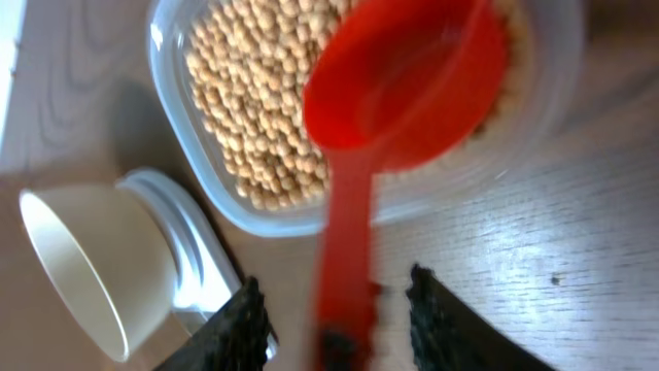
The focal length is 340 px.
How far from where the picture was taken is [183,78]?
6.38 inches

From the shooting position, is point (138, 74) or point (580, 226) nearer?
point (580, 226)

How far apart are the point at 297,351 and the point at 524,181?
0.259 meters

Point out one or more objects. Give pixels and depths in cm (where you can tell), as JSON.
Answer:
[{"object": "beans", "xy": [248, 114], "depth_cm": 15.8}, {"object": "bowl", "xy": [94, 259], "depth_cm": 23.8}, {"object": "red scoop", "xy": [402, 82]}]

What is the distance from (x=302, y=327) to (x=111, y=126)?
11.77 inches

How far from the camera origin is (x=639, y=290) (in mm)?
142

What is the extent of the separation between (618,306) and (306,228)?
0.474 feet

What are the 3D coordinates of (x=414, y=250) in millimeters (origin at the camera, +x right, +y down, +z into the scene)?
(53, 40, 201)

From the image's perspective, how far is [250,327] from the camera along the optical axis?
0.087 metres

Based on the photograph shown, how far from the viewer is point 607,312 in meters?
0.153

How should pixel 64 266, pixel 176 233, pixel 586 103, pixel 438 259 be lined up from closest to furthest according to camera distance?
pixel 586 103 → pixel 438 259 → pixel 176 233 → pixel 64 266

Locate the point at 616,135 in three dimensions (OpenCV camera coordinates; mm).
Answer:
(113, -19, 129)

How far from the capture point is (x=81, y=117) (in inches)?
16.10

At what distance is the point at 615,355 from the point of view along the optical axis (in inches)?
6.18

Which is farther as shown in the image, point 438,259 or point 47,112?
point 47,112

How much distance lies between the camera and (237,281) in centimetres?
31.8

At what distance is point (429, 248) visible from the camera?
194 mm

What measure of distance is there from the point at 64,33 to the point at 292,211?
37.9 cm
